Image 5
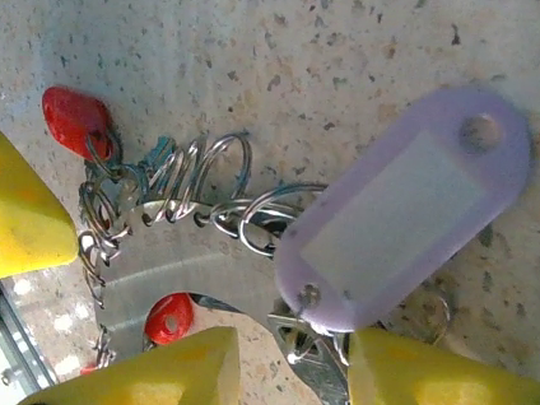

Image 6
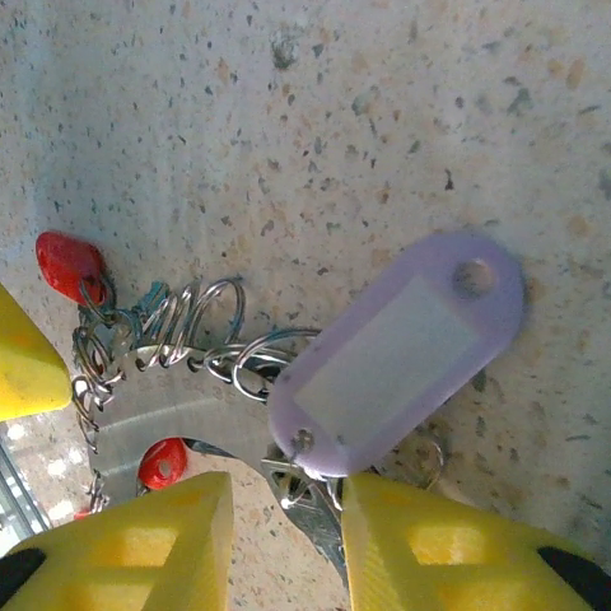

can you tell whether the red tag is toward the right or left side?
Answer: left
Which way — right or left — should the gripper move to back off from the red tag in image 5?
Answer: right
